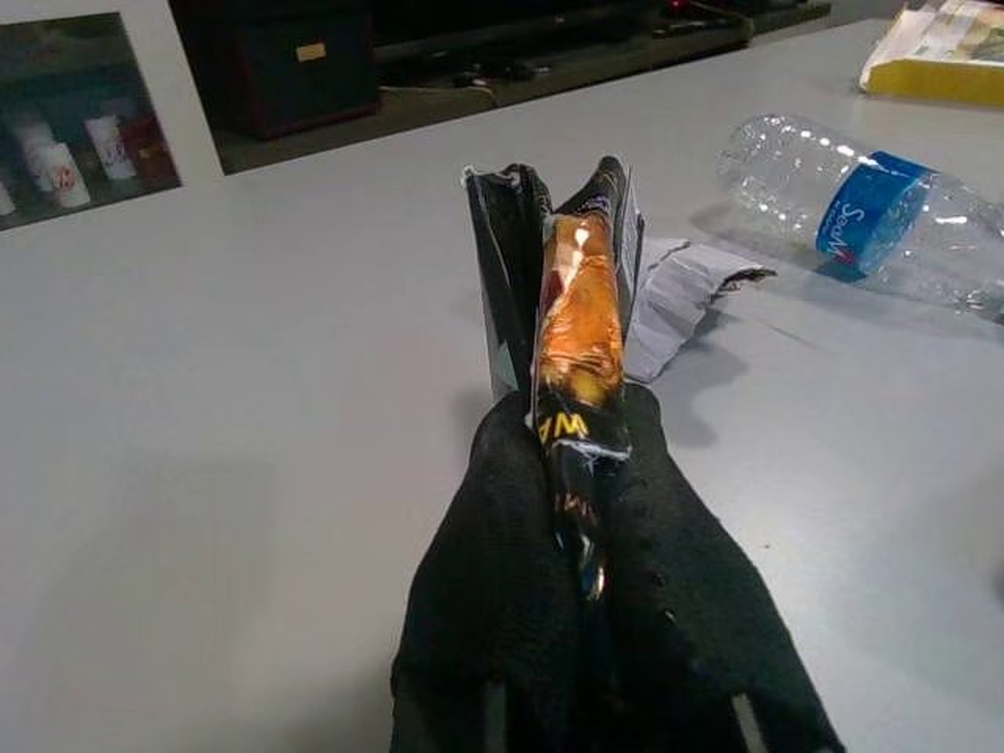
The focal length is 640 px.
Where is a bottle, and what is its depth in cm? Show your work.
Pixel: (880, 221)
Edge pixels: (848, 270), (893, 156)
Span in pixels = √((893 − 848)² + (270 − 156)²) = 123 px
True span ≈ 5.4 cm
Depth = focal length × true span / span in pixels = 640 × 5.4 / 123 = 28.1 cm
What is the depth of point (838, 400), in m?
0.245
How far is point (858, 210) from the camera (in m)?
0.291
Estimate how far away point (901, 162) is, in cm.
29.2
